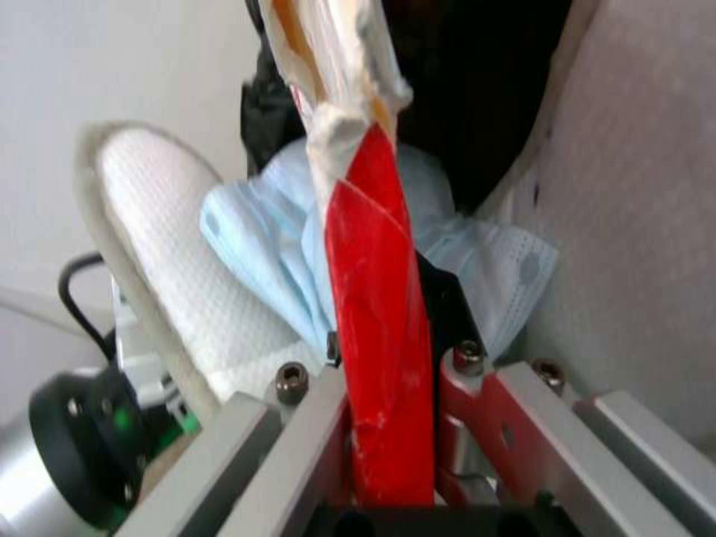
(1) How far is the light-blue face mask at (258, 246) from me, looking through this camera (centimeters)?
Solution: 13.6
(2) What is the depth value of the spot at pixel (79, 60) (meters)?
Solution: 0.597
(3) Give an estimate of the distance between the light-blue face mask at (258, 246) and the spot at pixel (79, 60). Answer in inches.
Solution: 26.7
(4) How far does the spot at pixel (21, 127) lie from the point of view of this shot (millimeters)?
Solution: 640
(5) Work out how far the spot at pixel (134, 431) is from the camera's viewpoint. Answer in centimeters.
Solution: 17.9
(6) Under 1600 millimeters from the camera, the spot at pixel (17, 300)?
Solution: Yep.
